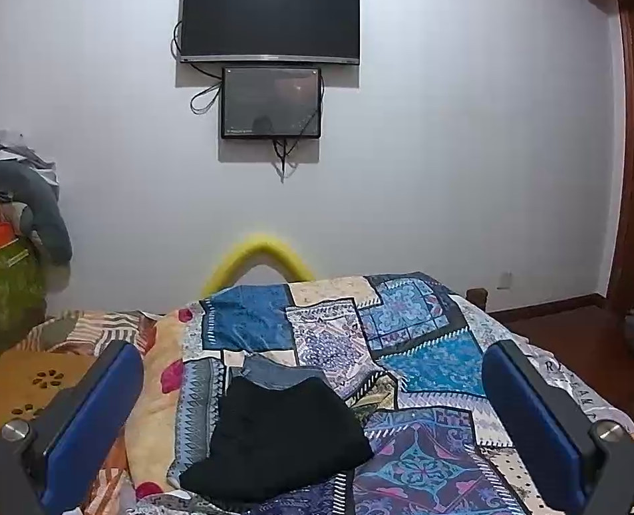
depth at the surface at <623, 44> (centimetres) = 170.5
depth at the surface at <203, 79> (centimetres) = 149.9
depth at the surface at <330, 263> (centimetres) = 182.2
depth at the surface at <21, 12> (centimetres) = 122.1
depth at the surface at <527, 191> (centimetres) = 193.3
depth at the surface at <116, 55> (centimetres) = 139.2
